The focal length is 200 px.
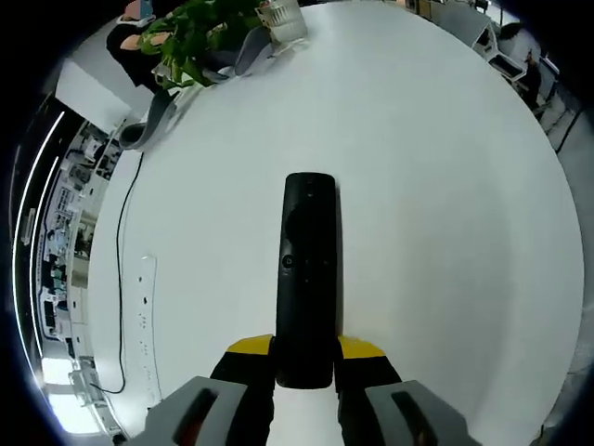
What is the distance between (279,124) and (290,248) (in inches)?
5.74

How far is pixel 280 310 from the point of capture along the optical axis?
113 mm

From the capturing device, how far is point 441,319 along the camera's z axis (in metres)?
0.104

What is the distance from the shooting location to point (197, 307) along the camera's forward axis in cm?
16.1

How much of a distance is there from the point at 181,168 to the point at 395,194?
270 millimetres

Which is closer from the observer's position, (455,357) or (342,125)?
(455,357)

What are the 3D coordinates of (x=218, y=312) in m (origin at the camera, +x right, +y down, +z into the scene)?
(-0.078, 0.066, 0.153)

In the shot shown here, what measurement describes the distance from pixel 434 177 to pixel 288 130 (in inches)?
5.77

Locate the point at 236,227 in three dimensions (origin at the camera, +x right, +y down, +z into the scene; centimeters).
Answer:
(-6.3, -1.0, 16.8)

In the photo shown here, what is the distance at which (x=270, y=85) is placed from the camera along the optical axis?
0.718ft

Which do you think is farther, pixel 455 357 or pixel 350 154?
pixel 350 154

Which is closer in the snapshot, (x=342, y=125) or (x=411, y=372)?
(x=411, y=372)

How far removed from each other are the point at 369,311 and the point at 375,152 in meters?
0.125

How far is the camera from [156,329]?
0.571 feet

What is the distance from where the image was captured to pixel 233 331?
0.145 m

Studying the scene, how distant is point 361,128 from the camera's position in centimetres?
15.6

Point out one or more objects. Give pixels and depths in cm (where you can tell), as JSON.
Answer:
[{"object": "cable", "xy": [117, 248]}, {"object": "remote control", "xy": [307, 268], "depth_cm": 11.9}, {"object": "white counter", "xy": [445, 214], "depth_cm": 11.9}]

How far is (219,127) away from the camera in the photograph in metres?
0.222
